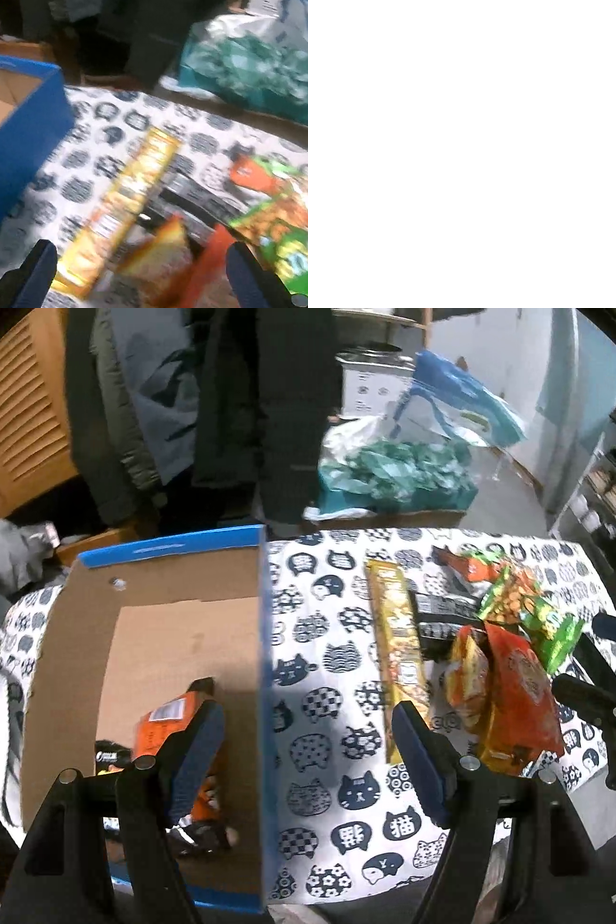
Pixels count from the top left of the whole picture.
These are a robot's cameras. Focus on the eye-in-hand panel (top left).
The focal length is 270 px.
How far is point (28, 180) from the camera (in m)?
0.336
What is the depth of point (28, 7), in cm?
57.3
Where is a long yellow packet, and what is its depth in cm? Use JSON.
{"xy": [121, 208], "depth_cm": 28.6}
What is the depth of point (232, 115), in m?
0.496
